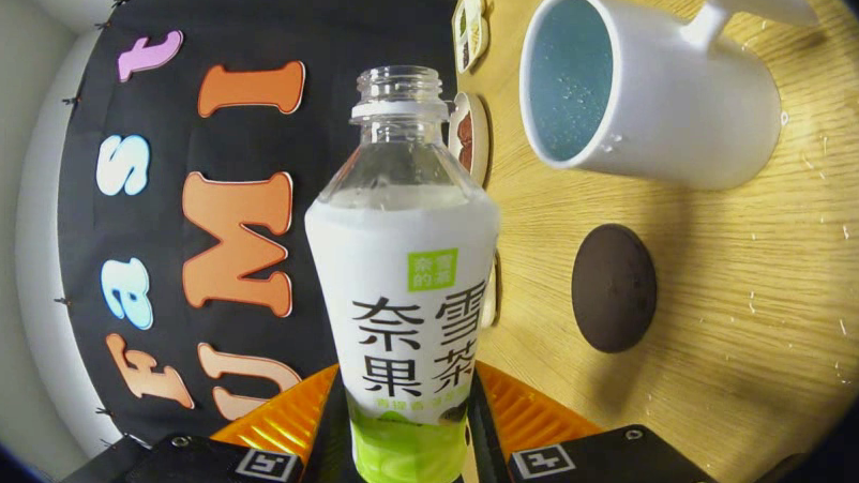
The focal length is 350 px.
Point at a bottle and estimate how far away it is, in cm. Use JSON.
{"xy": [401, 222], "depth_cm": 8.1}
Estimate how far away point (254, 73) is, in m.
0.674
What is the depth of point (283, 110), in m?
0.672
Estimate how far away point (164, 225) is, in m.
0.656
